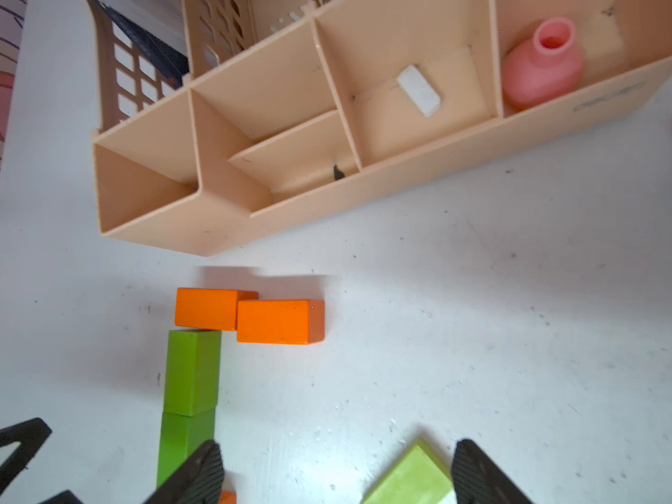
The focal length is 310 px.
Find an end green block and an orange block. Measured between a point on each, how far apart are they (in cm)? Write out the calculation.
End green block: pixel (186, 432), depth ≈ 24.1 cm
Orange block: pixel (270, 321), depth ≈ 22.5 cm
Gap in the image plane ≈ 10.6 cm
Depth gap = 24.1 - 22.5 = 1.6 cm
Total distance = sqrt(gap in the image plane^2 + depth gap^2) = sqrt(10.6^2 + 1.6^2) = 10.7 cm
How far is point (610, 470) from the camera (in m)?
0.176
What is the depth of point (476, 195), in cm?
21.4
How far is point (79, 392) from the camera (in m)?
0.322
